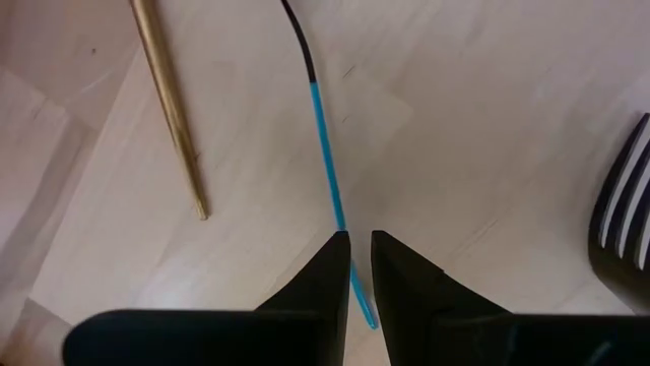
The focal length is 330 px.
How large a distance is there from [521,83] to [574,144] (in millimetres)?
28

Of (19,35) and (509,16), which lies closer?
(509,16)

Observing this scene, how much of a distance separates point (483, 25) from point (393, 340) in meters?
0.097

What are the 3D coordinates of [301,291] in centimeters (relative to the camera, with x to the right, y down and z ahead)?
(-0.5, 2.1, 6.5)

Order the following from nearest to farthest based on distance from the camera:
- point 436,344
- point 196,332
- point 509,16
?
point 196,332
point 436,344
point 509,16

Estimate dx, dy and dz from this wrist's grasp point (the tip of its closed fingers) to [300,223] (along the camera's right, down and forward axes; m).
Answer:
(-0.021, -0.004, 0.024)

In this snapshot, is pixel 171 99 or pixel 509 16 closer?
pixel 509 16

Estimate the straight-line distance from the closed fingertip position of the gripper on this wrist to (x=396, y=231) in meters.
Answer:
0.026

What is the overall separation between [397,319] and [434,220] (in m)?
0.058

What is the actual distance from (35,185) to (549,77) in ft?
0.684

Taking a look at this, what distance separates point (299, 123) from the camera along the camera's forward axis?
12.1cm

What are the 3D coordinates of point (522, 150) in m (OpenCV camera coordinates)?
(0.068, -0.012, 0.113)

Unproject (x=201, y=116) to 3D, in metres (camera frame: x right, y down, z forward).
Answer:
(-0.048, -0.027, 0.125)

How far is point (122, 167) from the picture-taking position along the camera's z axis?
0.136m

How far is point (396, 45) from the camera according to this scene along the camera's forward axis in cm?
10.8

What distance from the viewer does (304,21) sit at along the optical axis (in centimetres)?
11.0

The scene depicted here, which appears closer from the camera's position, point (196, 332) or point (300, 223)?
point (196, 332)

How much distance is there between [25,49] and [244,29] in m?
0.088

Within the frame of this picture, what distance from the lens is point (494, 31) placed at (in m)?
0.103

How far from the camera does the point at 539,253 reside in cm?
12.4

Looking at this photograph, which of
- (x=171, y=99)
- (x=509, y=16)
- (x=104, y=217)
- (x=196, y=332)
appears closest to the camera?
(x=196, y=332)

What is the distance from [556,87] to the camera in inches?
4.17

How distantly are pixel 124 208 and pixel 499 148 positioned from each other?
15.3 cm

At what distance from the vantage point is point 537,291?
129mm

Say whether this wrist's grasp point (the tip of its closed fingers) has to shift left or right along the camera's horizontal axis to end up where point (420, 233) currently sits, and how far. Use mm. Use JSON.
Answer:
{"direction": "right", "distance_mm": 26}

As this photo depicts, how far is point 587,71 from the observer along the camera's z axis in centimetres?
10.3

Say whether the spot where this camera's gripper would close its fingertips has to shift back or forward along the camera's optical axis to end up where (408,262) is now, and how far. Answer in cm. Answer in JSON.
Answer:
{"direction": "back", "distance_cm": 3.0}
